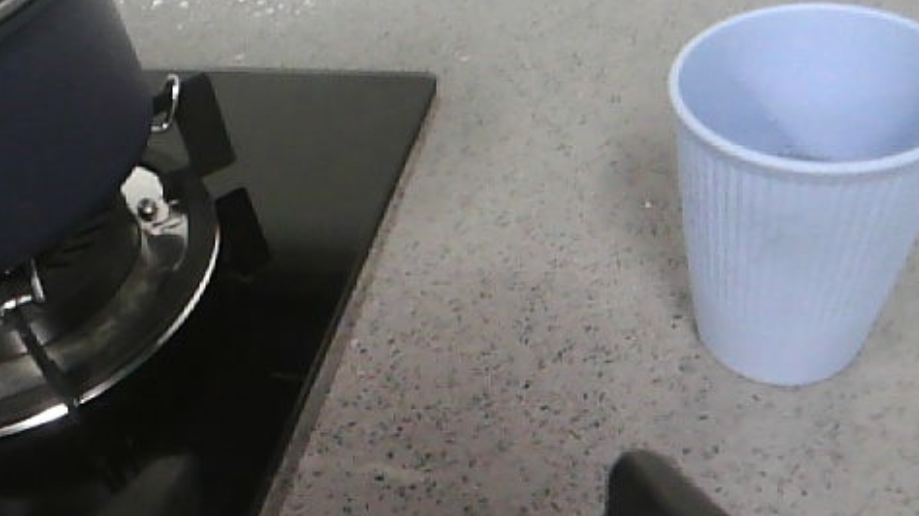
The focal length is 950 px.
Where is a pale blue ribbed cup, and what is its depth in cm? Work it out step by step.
Location: (824, 115)
Edges: (702, 341), (865, 8)
Size in pixels = sqrt((865 - 702)^2 + (341 - 8)^2) = 371 px
Physical size ≈ 11.9 cm
Depth = focal length * physical size / size in pixels = 950 * 11.9 / 371 = 30.5 cm
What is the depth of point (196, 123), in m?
0.424
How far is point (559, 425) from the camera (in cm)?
33.4
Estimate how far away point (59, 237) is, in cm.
33.8
